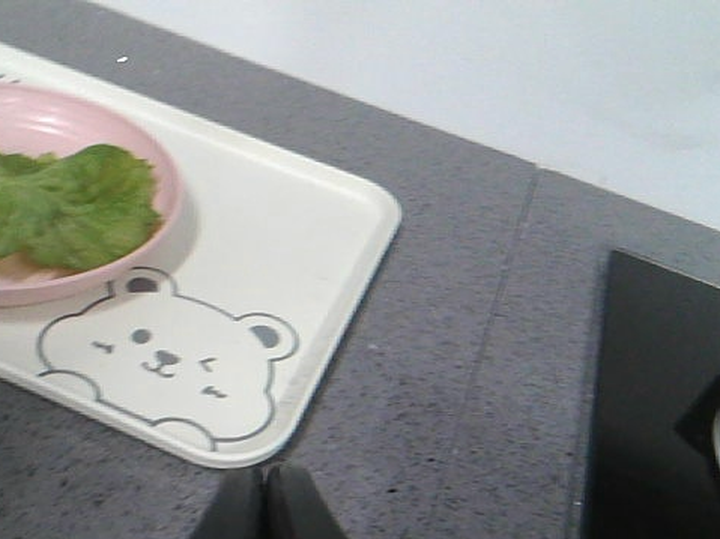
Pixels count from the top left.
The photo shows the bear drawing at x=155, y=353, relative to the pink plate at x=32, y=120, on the right.
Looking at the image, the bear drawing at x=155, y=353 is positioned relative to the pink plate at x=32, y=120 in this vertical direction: down.
